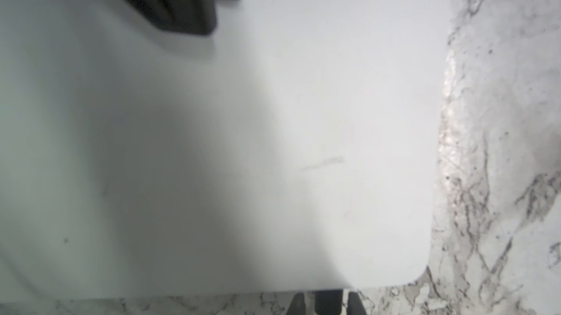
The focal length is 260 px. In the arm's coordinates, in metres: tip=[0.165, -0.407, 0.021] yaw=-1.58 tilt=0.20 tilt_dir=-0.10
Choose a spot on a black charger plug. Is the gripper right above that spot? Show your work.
Black charger plug: pixel (329, 304)
Spot straight below the gripper: (319, 305)
Gap right in the picture: about 0.004 m
Gap up in the picture: about 0.000 m
Picture right, in the arm's axes = (cos(yaw), sin(yaw)) = (cos(-1.58), sin(-1.58)) = (-0.009, -1.000)
Picture up, in the arm's axes = (-sin(yaw), cos(yaw)) = (1.000, -0.009)
Move = gap right * picture right + gap up * picture up = 0.004 * (-0.009, -1.000) + 0.000 * (1.000, -0.009) = (0.000, -0.004) m
Goal = tip + move = (0.165, -0.407) + (0.000, -0.004) = (0.165, -0.411) m
Distance to move = sqrt(0.000^2 + (-0.004)^2) = 0.004 m
Lined up (within 0.02 m)? 0.004 < 0.02, so yes
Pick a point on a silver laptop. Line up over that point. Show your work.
Silver laptop: pixel (179, 163)
Spot straight below the gripper: (319, 305)
Gap right in the picture: about -0.039 m
Gap up in the picture: about 0.053 m
Picture right, in the arm's axes = (cos(yaw), sin(yaw)) = (cos(-1.58), sin(-1.58)) = (-0.009, -1.000)
Picture up, in the arm's axes = (-sin(yaw), cos(yaw)) = (1.000, -0.009)
Move = gap right * picture right + gap up * picture up = -0.039 * (-0.009, -1.000) + 0.053 * (1.000, -0.009) = (0.053, 0.039) m
Goal = tip + move = (0.165, -0.407) + (0.053, 0.039) = (0.218, -0.368) m
Distance to move = sqrt(0.053^2 + 0.039^2) = 0.066 m
Lined up to begin with (within 0.02 m)? 0.066 >= 0.02, so no
